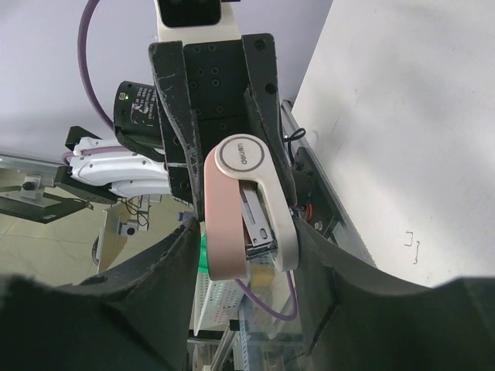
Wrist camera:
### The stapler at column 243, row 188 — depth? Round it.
about 13 cm

